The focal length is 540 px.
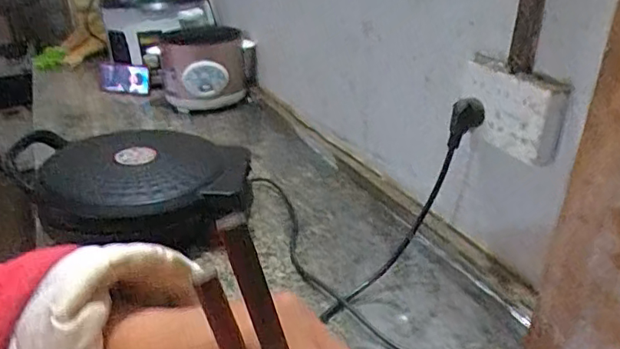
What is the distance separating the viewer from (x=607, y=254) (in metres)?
0.422

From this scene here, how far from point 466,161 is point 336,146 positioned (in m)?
0.308

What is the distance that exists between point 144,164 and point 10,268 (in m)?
0.517

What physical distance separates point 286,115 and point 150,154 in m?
0.348

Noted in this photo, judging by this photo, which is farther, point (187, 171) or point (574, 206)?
point (187, 171)

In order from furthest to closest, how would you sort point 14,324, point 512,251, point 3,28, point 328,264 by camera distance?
point 3,28
point 328,264
point 512,251
point 14,324

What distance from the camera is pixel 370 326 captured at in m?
0.624

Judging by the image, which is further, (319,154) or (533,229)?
(319,154)

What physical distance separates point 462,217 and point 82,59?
81.5 cm

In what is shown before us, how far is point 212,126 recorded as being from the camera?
1029 mm

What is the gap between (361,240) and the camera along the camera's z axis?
75.9 cm

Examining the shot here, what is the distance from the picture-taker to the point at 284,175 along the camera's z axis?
91.2cm

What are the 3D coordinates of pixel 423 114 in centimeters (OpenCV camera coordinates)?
(14.8, -7.7, 70.4)

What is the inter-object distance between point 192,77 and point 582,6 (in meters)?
0.657

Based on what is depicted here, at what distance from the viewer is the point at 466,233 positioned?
688mm

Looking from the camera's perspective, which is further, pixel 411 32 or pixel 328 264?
pixel 328 264

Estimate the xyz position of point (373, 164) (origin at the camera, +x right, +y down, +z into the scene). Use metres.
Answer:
(0.099, -0.016, 0.842)

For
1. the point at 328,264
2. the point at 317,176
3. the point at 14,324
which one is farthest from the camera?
the point at 317,176

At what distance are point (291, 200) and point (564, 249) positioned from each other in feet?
1.504

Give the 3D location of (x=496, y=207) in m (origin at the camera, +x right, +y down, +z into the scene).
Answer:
(0.214, 0.037, 0.621)

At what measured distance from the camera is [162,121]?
1.031 m

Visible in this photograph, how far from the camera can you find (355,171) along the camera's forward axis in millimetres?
860

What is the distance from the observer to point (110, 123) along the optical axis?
103.5cm
